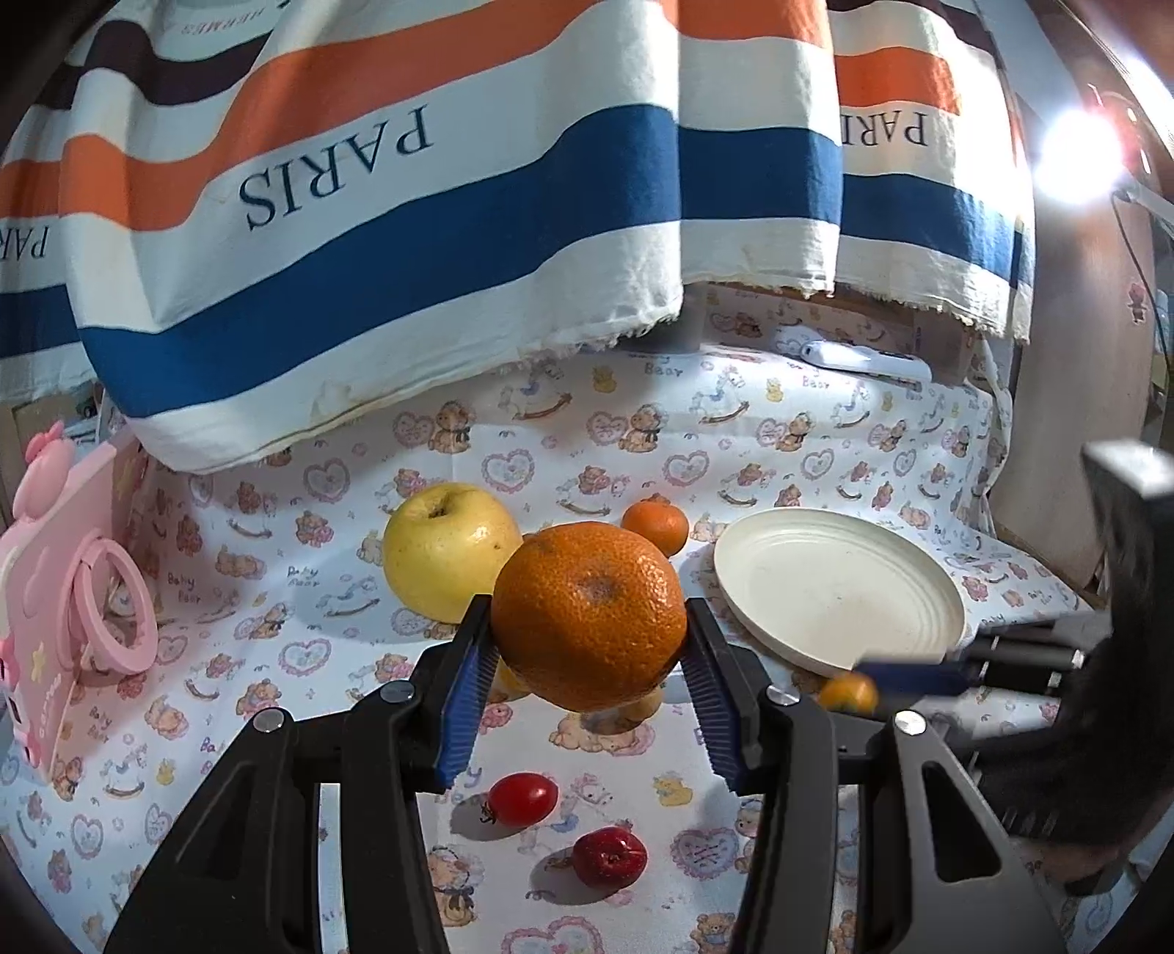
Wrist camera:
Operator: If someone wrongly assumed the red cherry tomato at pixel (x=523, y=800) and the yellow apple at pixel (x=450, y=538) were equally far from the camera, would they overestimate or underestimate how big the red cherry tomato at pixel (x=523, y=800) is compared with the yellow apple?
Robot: overestimate
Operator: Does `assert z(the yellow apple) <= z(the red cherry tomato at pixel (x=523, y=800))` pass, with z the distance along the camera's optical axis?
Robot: no
